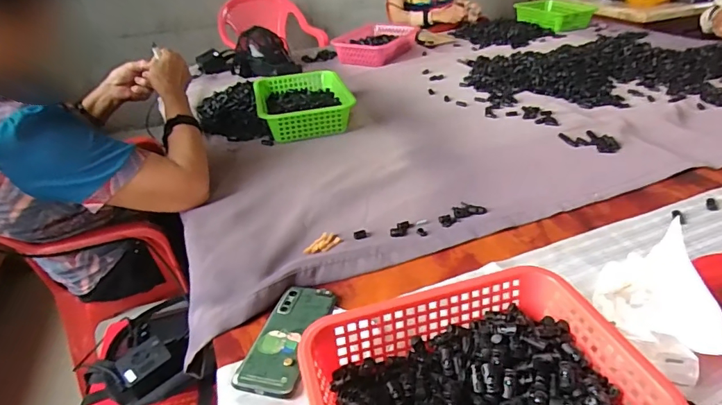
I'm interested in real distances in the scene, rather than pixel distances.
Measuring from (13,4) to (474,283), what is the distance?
0.757 metres

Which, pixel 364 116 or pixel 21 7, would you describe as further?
pixel 364 116

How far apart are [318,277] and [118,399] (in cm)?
38.6

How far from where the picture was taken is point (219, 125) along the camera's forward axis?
3.564 ft

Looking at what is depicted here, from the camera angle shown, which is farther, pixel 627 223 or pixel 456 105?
pixel 456 105

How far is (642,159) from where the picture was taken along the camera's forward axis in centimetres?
86.0

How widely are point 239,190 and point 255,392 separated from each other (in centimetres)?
42.8

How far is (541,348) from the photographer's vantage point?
0.457 m

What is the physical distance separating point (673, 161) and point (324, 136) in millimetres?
685

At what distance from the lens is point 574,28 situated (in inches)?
66.54

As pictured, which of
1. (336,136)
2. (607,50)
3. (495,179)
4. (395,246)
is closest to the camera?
(395,246)

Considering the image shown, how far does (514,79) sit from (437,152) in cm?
46.1

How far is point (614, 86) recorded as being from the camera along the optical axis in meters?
1.199

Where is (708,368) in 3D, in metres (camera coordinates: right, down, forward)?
(0.368, 0.176, 0.484)

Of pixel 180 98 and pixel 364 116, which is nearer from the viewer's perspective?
pixel 180 98

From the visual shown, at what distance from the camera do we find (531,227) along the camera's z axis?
2.330ft

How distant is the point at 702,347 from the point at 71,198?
87.4 centimetres

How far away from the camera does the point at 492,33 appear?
64.70 inches

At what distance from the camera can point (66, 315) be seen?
90.8 centimetres

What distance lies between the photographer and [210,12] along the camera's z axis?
228.0 cm

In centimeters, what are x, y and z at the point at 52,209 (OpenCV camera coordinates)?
(-49.7, 1.1, 73.5)

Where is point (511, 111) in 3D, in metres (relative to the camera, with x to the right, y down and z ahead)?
(0.352, -0.212, 1.070)

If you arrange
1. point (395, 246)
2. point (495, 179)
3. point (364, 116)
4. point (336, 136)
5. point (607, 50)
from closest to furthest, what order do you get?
point (395, 246) → point (495, 179) → point (336, 136) → point (364, 116) → point (607, 50)
